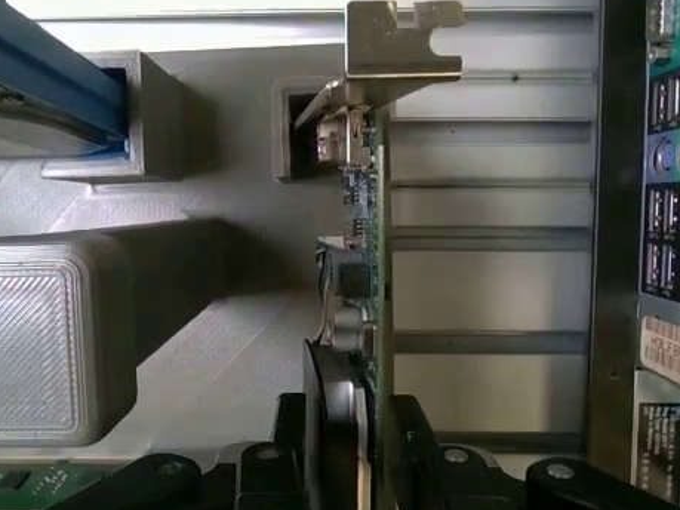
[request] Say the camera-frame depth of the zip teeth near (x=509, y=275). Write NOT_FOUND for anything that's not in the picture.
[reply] NOT_FOUND
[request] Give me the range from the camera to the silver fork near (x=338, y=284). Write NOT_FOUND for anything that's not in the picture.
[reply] NOT_FOUND
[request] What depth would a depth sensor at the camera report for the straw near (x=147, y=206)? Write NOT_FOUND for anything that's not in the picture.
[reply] NOT_FOUND
